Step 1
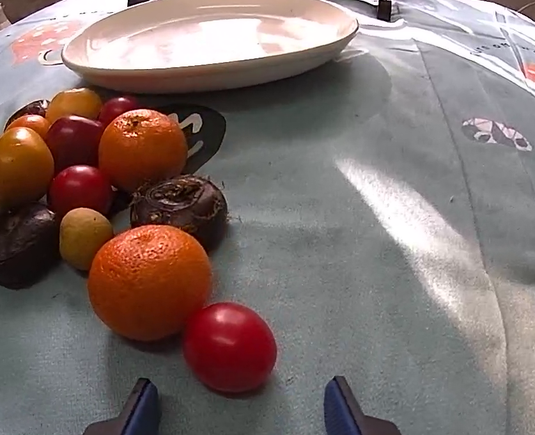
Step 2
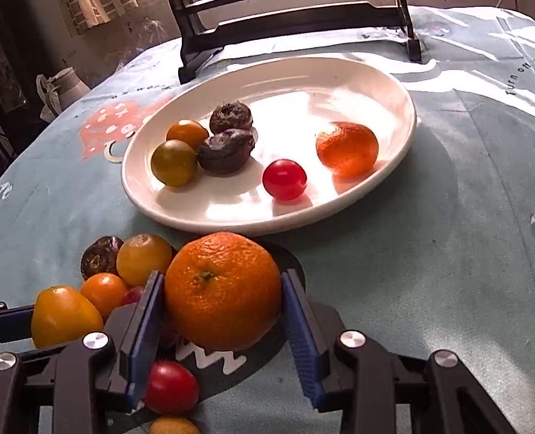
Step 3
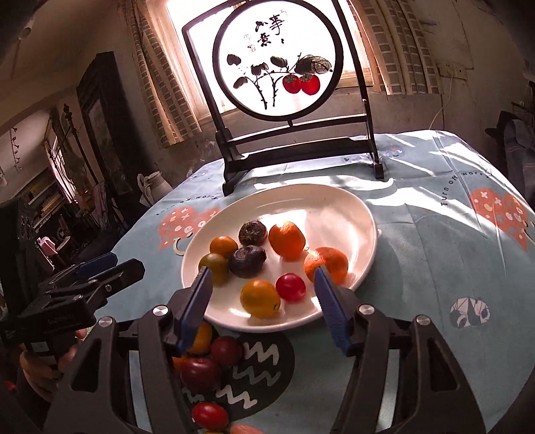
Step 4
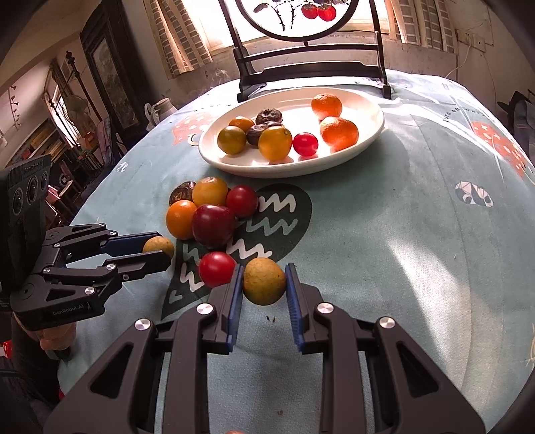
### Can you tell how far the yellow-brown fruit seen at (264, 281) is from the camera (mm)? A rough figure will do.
105 millimeters.

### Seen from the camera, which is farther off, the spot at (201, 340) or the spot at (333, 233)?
The spot at (333, 233).

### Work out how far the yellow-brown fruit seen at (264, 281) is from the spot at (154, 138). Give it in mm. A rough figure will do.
457 millimeters.

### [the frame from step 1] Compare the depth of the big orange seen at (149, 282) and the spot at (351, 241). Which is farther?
The spot at (351, 241).

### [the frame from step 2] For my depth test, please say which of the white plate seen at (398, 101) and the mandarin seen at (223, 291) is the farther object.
The white plate.

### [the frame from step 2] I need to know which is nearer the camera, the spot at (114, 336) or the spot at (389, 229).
The spot at (114, 336).

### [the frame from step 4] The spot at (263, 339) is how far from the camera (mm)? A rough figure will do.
121 millimeters.

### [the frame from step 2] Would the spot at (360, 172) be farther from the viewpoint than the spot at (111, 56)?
No.

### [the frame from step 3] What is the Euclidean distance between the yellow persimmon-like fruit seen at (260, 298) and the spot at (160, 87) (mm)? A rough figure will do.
1275 millimeters.

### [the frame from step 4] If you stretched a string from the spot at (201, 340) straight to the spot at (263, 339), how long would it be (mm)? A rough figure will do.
74 millimeters.

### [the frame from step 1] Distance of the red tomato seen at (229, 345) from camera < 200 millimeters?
Yes.

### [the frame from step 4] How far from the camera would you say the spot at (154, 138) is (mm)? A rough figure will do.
410 millimeters.

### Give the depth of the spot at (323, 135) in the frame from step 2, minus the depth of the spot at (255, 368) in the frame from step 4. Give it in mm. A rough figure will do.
100 millimeters.

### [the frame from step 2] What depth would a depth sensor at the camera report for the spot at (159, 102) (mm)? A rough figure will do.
410 millimeters.

